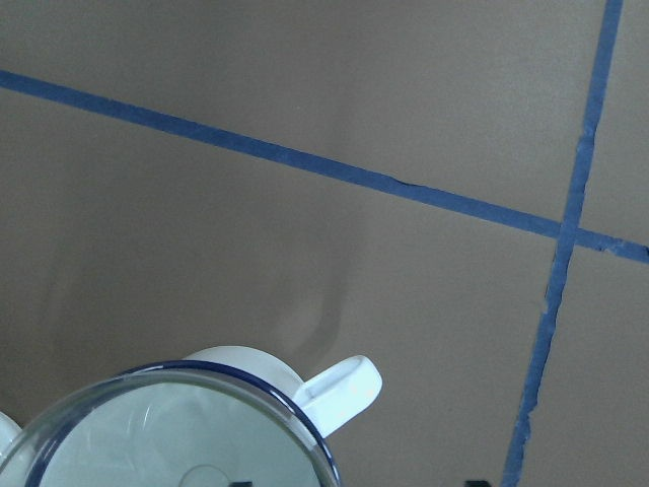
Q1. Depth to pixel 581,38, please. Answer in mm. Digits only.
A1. 272

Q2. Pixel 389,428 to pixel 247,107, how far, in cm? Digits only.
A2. 19

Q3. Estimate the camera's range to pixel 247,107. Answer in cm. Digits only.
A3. 26

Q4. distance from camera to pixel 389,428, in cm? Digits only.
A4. 25

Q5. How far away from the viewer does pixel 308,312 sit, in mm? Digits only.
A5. 258

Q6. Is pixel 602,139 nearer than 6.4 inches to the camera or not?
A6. no

